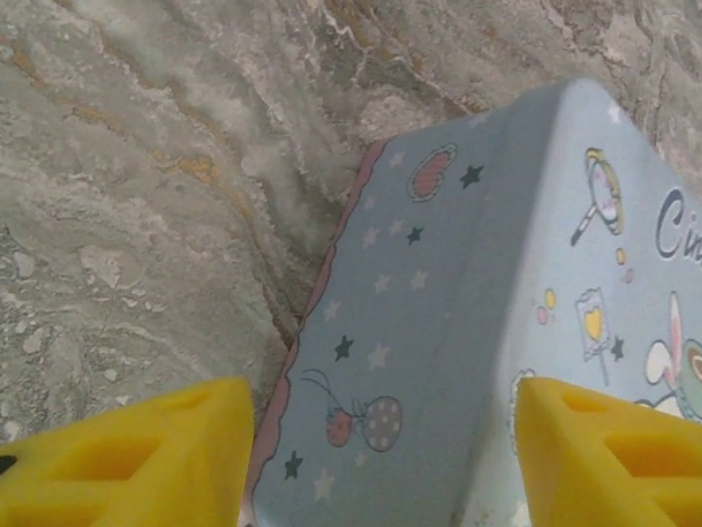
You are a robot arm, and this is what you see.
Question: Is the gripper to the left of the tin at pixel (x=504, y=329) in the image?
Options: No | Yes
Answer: Yes

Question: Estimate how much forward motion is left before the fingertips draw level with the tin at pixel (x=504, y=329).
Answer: 1.3 cm.

